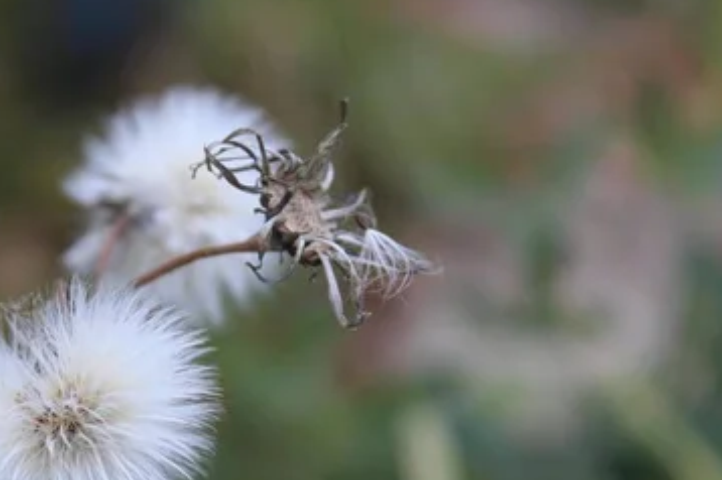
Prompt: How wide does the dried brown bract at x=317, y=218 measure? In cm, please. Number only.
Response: 1.4

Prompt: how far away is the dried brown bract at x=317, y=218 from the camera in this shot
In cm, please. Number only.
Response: 19.0

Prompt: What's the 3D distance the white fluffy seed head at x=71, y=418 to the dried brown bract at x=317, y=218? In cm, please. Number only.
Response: 2.4

